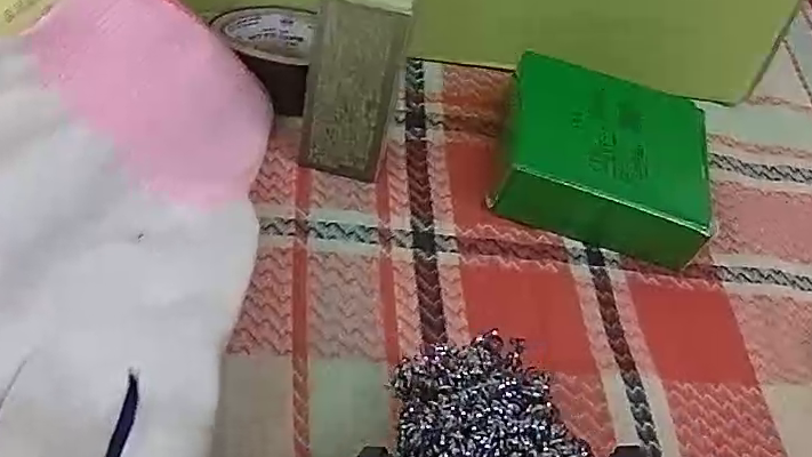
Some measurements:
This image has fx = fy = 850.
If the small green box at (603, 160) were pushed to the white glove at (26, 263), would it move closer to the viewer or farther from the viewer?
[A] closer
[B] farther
[A]

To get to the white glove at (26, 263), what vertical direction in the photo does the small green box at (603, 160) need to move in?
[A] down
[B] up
[A]

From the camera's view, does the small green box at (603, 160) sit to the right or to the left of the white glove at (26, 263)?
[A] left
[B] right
[B]

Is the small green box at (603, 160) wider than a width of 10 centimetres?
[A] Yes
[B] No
[B]

